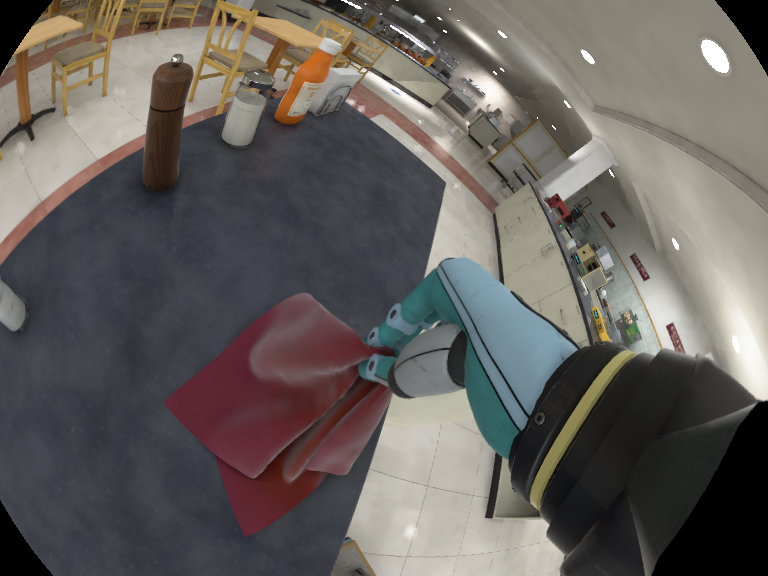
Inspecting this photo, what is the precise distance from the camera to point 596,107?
220.3cm

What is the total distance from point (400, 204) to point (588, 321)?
185.1 cm

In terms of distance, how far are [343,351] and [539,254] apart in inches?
113.36

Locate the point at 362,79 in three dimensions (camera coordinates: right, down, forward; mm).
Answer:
(-425, -4117, 4078)

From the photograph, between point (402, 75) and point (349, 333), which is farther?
point (402, 75)

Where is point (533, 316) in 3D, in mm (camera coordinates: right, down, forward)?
(53, 10, 83)

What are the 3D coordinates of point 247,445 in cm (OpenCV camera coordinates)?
(-12.0, 13.9, 18.2)

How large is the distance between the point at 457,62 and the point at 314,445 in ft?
42.979

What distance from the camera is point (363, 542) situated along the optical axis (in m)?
0.832

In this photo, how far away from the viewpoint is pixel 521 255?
2740 mm

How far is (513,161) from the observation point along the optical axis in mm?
6358

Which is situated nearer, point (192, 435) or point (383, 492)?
point (192, 435)

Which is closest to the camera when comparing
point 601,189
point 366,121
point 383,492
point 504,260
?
point 366,121

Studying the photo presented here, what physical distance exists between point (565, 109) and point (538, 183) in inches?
87.65

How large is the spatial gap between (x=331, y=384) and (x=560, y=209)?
171.76 inches

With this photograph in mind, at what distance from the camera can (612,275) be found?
381.2cm

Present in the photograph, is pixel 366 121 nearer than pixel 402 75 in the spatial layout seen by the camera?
Yes

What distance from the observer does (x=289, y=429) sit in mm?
195

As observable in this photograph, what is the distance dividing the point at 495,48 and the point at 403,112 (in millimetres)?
3427

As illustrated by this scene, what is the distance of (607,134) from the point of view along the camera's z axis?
2411mm

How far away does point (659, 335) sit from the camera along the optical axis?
8.450 ft

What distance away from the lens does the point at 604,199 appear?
16.906ft

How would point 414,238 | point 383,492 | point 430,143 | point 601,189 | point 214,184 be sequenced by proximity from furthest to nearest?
point 601,189, point 430,143, point 383,492, point 414,238, point 214,184
